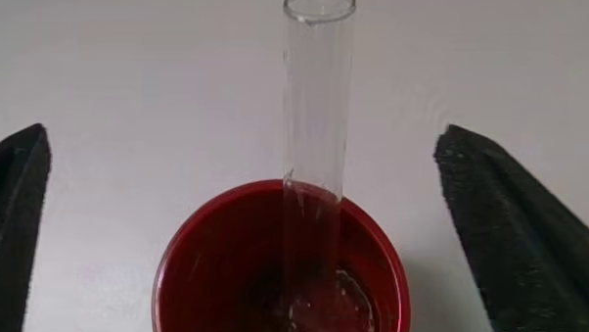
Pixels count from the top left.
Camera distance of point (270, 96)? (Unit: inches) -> I'd estimate 13.1 inches.
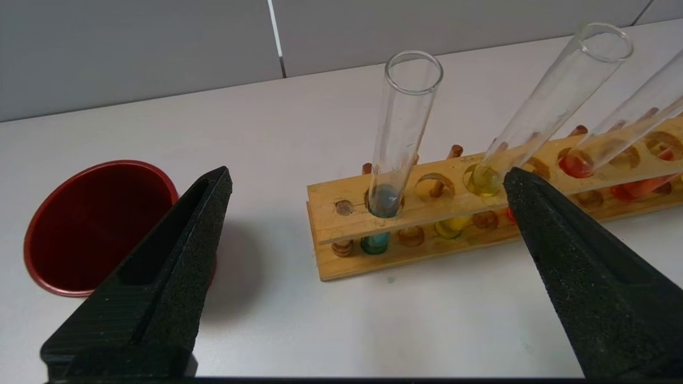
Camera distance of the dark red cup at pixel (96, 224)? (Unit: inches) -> I'd estimate 9.1 inches.
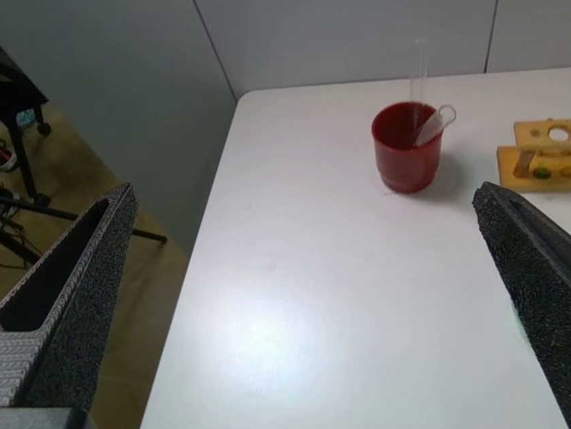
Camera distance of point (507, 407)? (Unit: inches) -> I'd estimate 16.3 inches.
